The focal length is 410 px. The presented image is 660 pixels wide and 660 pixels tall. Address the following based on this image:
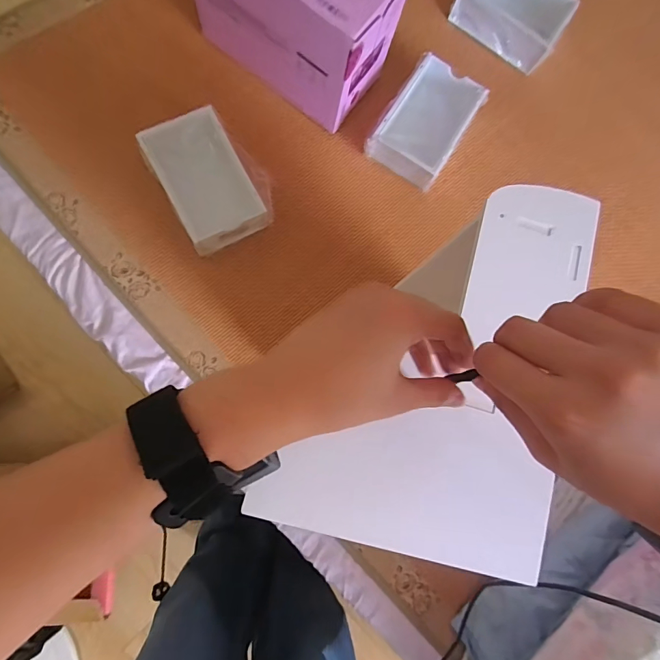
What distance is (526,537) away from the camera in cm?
28.6

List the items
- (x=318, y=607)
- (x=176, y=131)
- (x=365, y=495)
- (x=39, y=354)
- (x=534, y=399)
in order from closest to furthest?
(x=534, y=399) < (x=365, y=495) < (x=176, y=131) < (x=318, y=607) < (x=39, y=354)

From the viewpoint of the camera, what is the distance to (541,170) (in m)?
0.727

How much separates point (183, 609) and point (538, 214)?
698mm

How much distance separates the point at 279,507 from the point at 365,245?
0.498 metres

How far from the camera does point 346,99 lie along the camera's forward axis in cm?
62.8

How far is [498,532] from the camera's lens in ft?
0.948

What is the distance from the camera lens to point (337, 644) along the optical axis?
0.618m

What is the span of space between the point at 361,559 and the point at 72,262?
61.7 cm

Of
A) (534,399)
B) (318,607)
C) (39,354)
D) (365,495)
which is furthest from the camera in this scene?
(39,354)

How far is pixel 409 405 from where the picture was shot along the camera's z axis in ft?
0.689

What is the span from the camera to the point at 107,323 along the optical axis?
0.595 m

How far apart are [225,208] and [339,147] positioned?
23.2cm

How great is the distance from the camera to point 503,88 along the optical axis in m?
0.749

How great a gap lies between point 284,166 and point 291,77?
12.8 cm

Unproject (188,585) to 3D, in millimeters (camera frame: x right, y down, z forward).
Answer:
(-231, 417, 663)

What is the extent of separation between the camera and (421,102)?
65.4cm

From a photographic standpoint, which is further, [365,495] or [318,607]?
[318,607]

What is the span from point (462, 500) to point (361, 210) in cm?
51.3

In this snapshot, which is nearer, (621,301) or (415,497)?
(621,301)

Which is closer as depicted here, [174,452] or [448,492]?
[174,452]

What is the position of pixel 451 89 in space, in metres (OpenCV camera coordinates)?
(0.196, -0.389, 0.659)

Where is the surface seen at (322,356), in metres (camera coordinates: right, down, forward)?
(-0.004, 0.012, 0.191)
